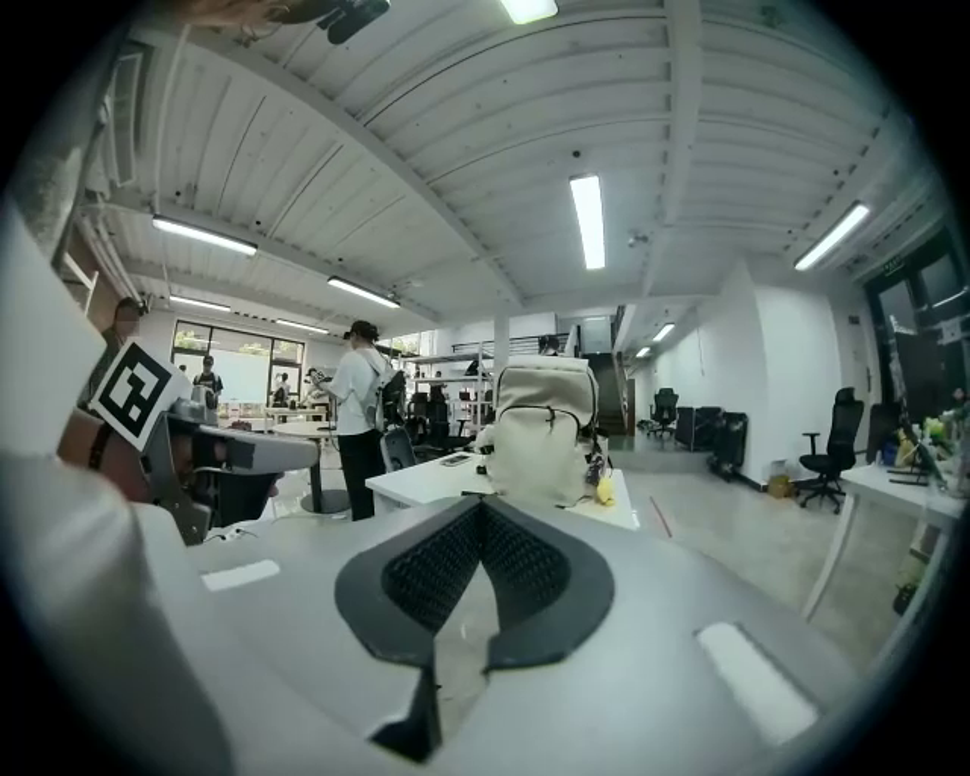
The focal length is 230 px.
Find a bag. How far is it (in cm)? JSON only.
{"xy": [547, 397], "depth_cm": 63.9}
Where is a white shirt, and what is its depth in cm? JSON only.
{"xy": [361, 364], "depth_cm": 140.2}
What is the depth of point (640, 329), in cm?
420.8
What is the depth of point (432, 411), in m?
3.526
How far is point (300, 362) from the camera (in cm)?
479.1
